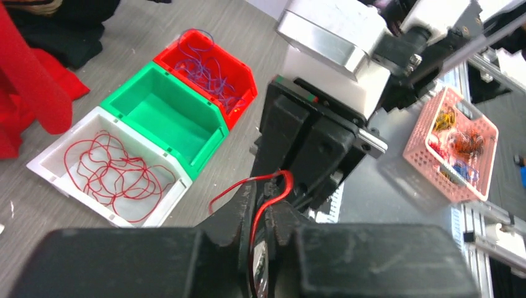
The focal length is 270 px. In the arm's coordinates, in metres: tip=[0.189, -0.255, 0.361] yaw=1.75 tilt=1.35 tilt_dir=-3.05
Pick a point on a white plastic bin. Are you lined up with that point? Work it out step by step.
White plastic bin: at (48, 166)
Spot straight below the gripper: (188, 248)
Error right in the picture: about -0.201 m
Error up in the picture: about 0.087 m
Picture right, in the arm's axes = (cos(yaw), sin(yaw)) = (cos(1.75), sin(1.75)) = (-0.178, 0.984)
Picture up, in the arm's axes = (-sin(yaw), cos(yaw)) = (-0.984, -0.178)
Move = error right * picture right + error up * picture up = -0.201 * (-0.178, 0.984) + 0.087 * (-0.984, -0.178) = (-0.050, -0.213) m
Goal = tip + move = (0.189, -0.255) + (-0.050, -0.213) = (0.139, -0.468) m
Distance to move = sqrt((-0.050)^2 + (-0.213)^2) = 0.219 m
Lined up (within 0.02 m)? 0.219 >= 0.02, so no
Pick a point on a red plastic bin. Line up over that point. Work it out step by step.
Red plastic bin: at (232, 71)
Spot straight below the gripper: (188, 248)
Error right in the picture: about 0.041 m
Error up in the picture: about 0.335 m
Picture right, in the arm's axes = (cos(yaw), sin(yaw)) = (cos(1.75), sin(1.75)) = (-0.178, 0.984)
Picture up, in the arm's axes = (-sin(yaw), cos(yaw)) = (-0.984, -0.178)
Move = error right * picture right + error up * picture up = 0.041 * (-0.178, 0.984) + 0.335 * (-0.984, -0.178) = (-0.337, -0.019) m
Goal = tip + move = (0.189, -0.255) + (-0.337, -0.019) = (-0.148, -0.274) m
Distance to move = sqrt((-0.337)^2 + (-0.019)^2) = 0.338 m
Lined up before the move (within 0.02 m)? 0.338 >= 0.02, so no
